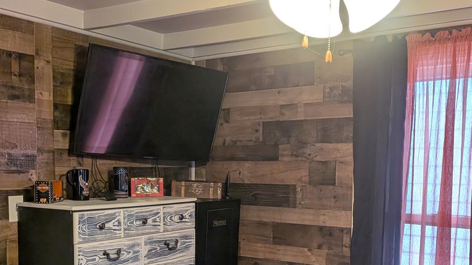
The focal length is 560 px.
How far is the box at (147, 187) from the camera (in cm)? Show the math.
Edges: (130, 187), (163, 187)
True size ≈ 19.0 cm
Apparent size = 163 − 130 = 33 px
Distance from the camera = focal length × true size / apparent size = 560 × 19.0 / 33 = 322.4 cm
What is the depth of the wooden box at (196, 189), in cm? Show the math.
Edges: (171, 188), (222, 191)
True size ≈ 31.4 cm
Apparent size = √((222 − 171)² + (191 − 188)²) = 51 px
Distance from the camera = focal length × true size / apparent size = 560 × 31.4 / 51 = 344.8 cm
